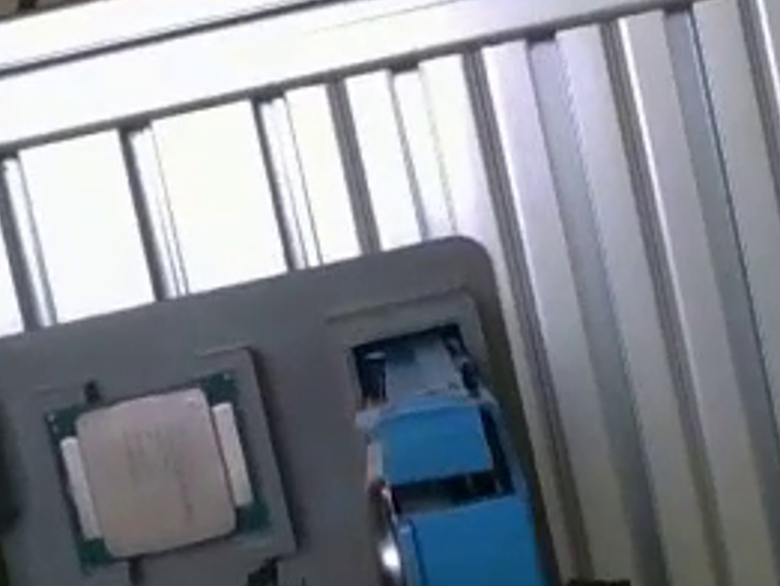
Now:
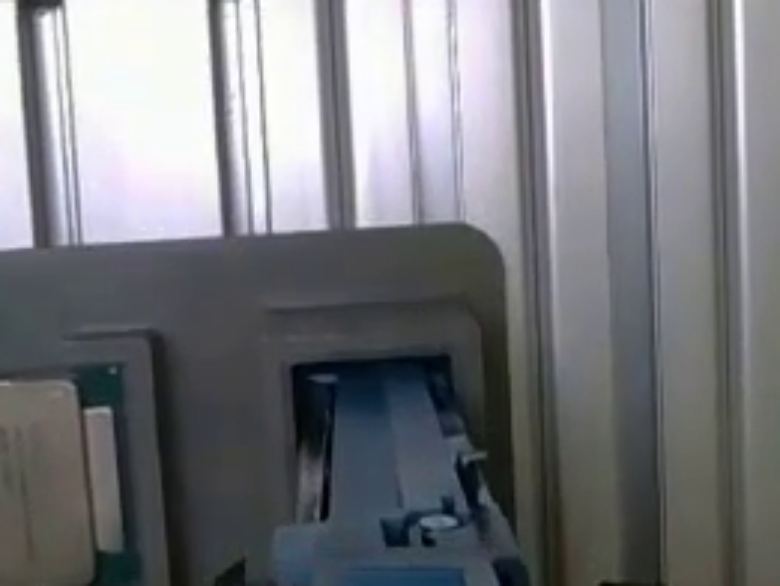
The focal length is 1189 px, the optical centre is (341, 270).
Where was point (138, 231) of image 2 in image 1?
[228, 278]
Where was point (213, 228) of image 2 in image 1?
[281, 267]
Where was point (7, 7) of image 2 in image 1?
[111, 134]
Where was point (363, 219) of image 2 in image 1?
[385, 244]
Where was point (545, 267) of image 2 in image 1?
[521, 258]
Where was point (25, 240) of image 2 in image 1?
[149, 297]
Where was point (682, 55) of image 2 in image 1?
[594, 91]
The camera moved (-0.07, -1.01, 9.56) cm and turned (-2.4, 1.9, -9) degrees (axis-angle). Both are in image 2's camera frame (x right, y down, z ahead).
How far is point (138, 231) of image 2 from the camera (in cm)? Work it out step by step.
In image 1: (228, 278)
Lens distortion: small
Without the rotation = (228, 278) rotated by (2.4, -1.9, 9) degrees = (192, 207)
Shift in x = 192 − 138 = 54 px
Pixels from centre = 192 − 341 = -149 px
Depth = (focal length × move right − pixels from centre × move ahead) / shift = (1189 × (-0.07) − (-149) × 9.56) / 54 = (-83.23 − (-1424.44)) / 54 = 1341.21 / 54 = 24.8 cm
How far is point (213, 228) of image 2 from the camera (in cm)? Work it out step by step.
In image 1: (281, 267)
Lens distortion: small
Without the rotation = (281, 267) rotated by (2.4, -1.9, 9) degrees = (247, 205)
Shift in x = 247 − 213 = 34 px
Pixels from centre = 247 − 341 = -94 px
Depth = (focal length × move right − pixels from centre × move ahead) / shift = (1189 × (-0.07) − (-94) × 9.56) / 34 = (-83.23 − (-898.64)) / 34 = 815.41 / 34 = 24.0 cm
